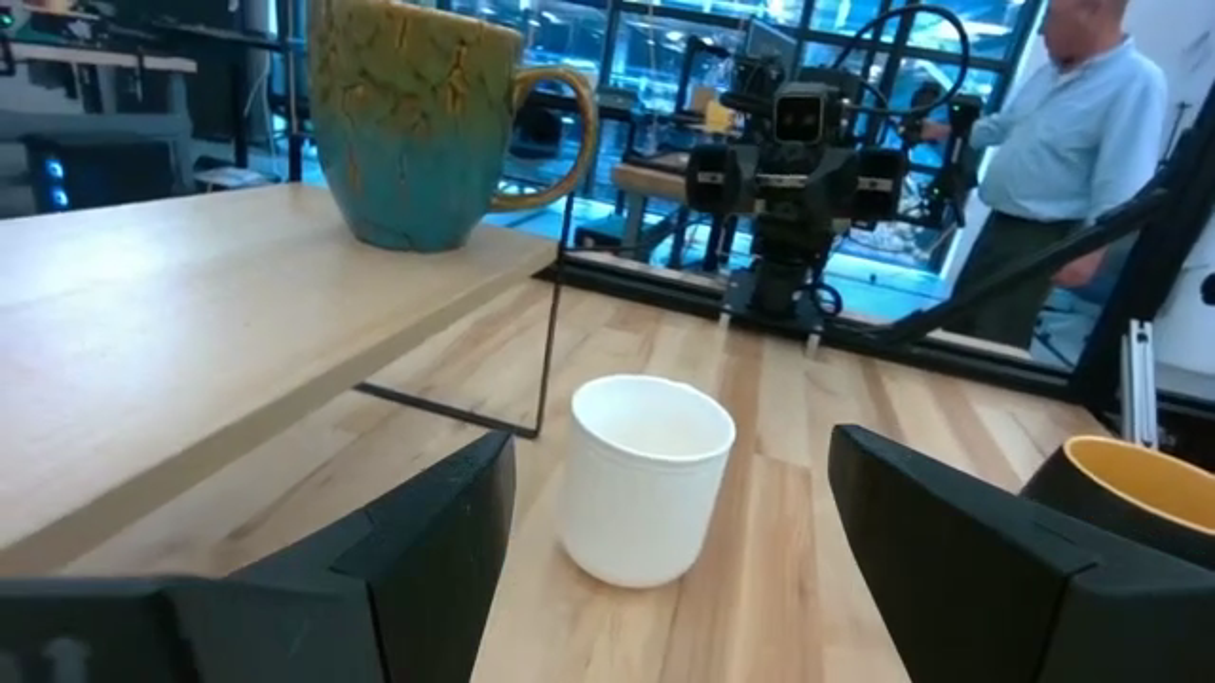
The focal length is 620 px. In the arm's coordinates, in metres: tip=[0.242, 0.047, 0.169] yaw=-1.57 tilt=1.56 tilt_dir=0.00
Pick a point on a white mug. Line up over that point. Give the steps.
White mug: at (646, 473)
Spot straight below the gripper: below the picture
Error right in the picture ≈ 0.022 m
Error up in the picture ≈ 0.155 m
Picture right, in the arm's axes = (cos(yaw), sin(yaw)) = (cos(-1.57), sin(-1.57)) = (0.001, -1.000)
Picture up, in the arm's axes = (-sin(yaw), cos(yaw)) = (1.000, 0.001)
Move = error right × picture right + error up × picture up = 0.022 × (0.001, -1.000) + 0.155 × (1.000, 0.001) = (0.155, -0.022) m
Goal = tip + move = (0.242, 0.047) + (0.155, -0.022) = (0.397, 0.025) m
Distance to move = √(0.155² + (-0.022)²) = 0.157 m
Lined up before the move (within 0.02 m)? 0.157 ≥ 0.02, so no
